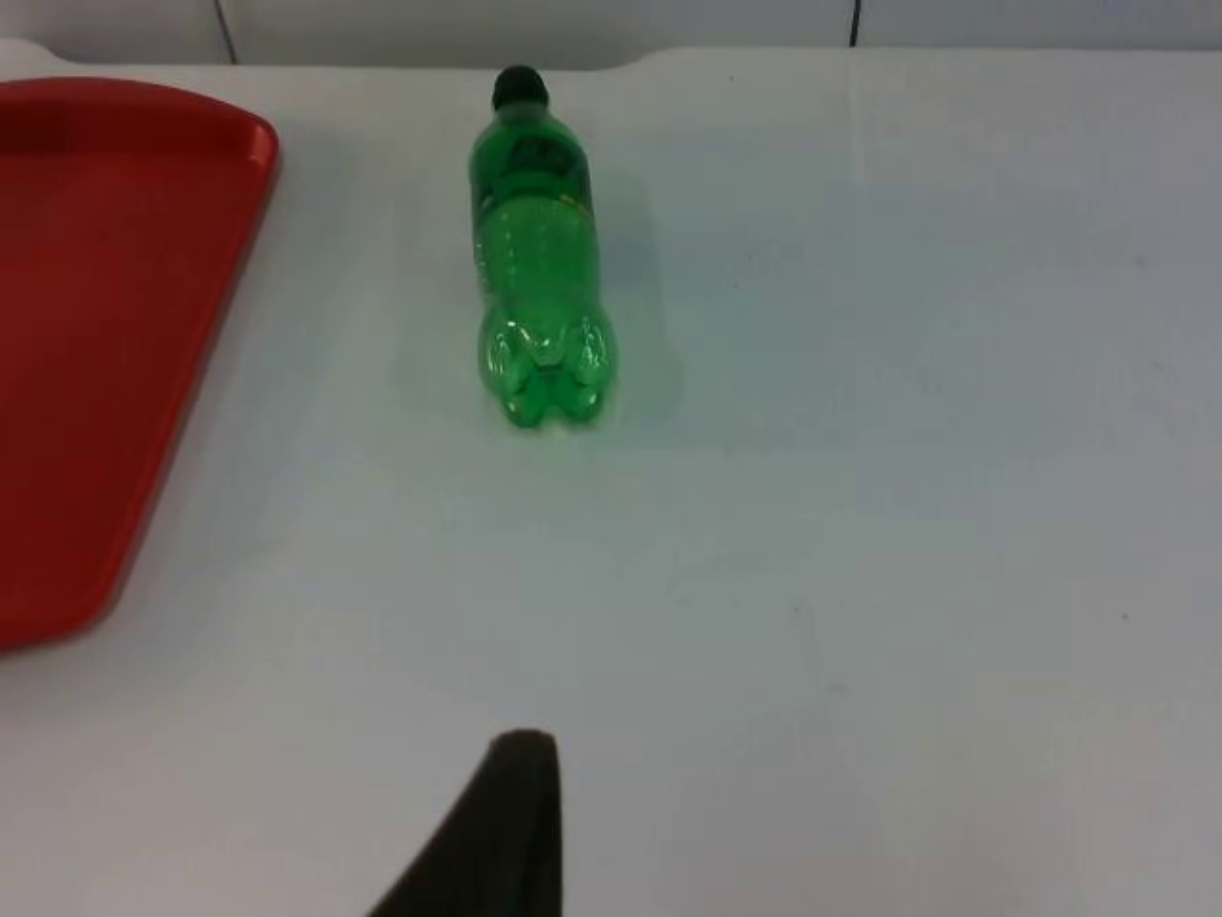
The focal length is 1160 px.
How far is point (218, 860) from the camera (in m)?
0.40
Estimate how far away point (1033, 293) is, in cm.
57.2
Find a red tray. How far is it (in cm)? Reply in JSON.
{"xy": [134, 182], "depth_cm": 65.2}
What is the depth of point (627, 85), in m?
0.71
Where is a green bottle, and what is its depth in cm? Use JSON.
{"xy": [545, 335], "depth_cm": 49.9}
